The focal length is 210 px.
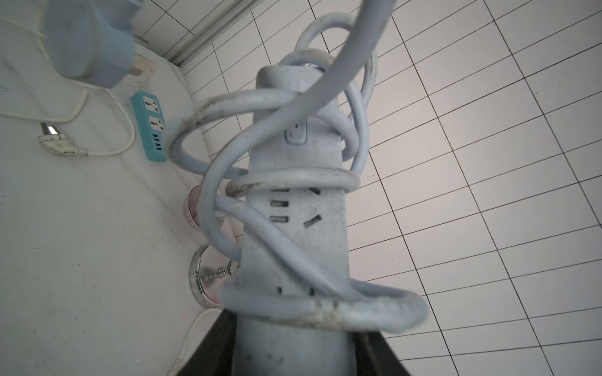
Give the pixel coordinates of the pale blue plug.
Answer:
[94, 42]

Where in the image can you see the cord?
(287, 182)

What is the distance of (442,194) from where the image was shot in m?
0.471

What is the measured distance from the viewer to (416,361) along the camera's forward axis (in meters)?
0.485

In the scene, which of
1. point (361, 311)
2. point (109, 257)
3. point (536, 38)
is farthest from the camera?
point (536, 38)

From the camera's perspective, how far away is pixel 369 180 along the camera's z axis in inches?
20.67

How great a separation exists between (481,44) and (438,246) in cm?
40.9

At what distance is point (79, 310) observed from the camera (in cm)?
30.4

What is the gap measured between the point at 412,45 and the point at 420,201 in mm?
336

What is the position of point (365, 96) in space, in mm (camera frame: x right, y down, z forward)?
(45, -53, 131)

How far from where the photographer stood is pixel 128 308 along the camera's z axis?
1.169 feet

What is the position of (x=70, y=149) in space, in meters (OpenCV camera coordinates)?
(-0.361, -0.057, 0.341)

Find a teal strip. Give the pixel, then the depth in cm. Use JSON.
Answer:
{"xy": [149, 126], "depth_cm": 48.1}

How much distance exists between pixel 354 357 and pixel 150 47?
86.5 centimetres

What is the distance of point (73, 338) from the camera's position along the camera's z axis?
0.289 m

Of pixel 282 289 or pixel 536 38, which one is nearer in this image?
pixel 282 289

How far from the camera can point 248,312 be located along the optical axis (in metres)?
0.078

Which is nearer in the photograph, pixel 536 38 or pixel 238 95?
pixel 238 95

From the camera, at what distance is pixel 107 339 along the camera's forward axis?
32.0cm

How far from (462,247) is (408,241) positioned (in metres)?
0.104
